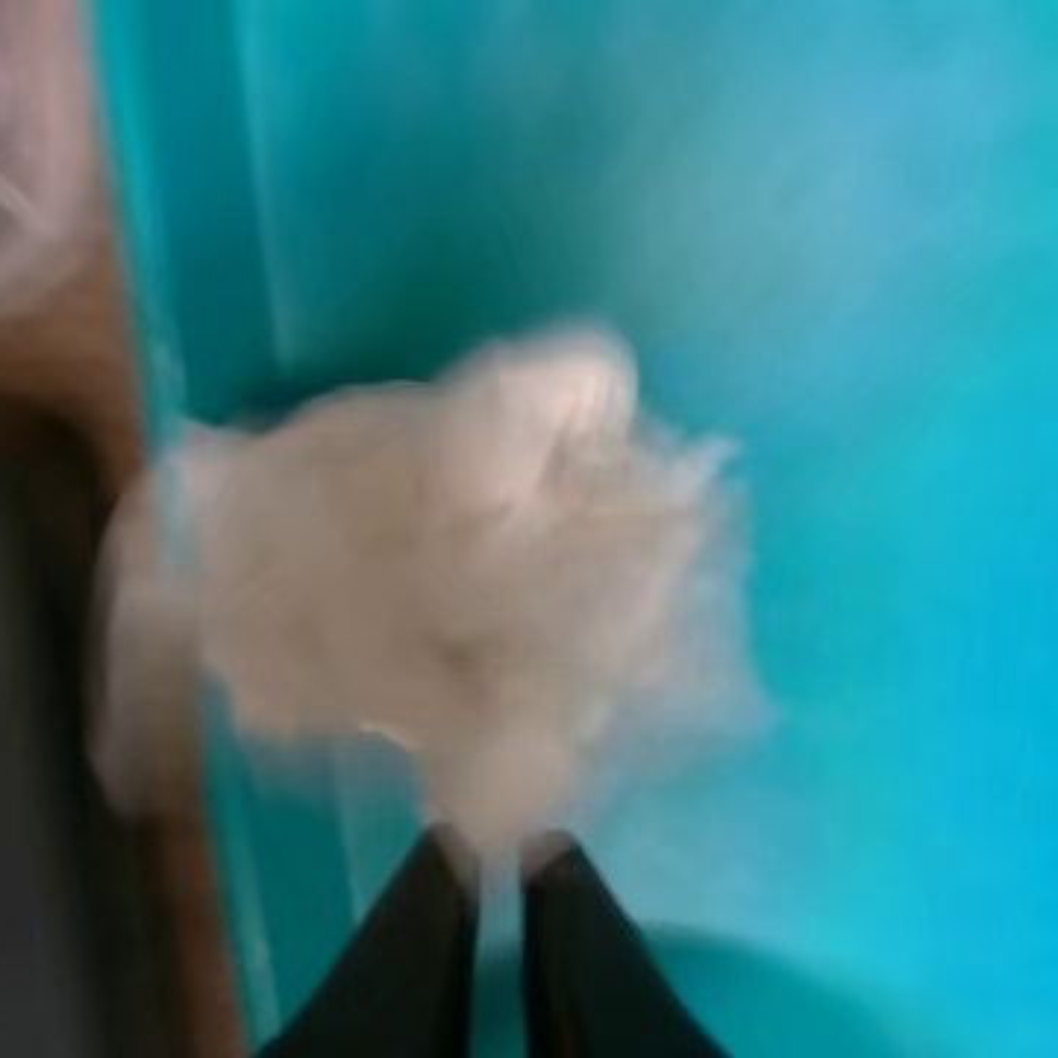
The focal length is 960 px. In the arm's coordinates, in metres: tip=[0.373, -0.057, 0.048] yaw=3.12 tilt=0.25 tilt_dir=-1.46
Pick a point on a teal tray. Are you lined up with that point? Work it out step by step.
Teal tray: at (1000, 248)
Going straight down, the gripper lands at: (506, 682)
Offset right in the image ~ 0.066 m
Offset up in the image ~ 0.064 m
Image right, in the arm's axes = (cos(yaw), sin(yaw)) = (cos(3.12), sin(3.12)) = (-1.000, 0.022)
Image up, in the arm's axes = (-sin(yaw), cos(yaw)) = (-0.022, -1.000)
Move = offset right * image right + offset up * image up = 0.066 * (-1.000, 0.022) + 0.064 * (-0.022, -1.000) = (-0.067, -0.063) m
Goal = tip + move = (0.373, -0.057) + (-0.067, -0.063) = (0.306, -0.120) m
Length of the move = sqrt((-0.067)**2 + (-0.063)**2) = 0.092 m
Lined up (within 0.02 m)? 0.092 >= 0.02, so no
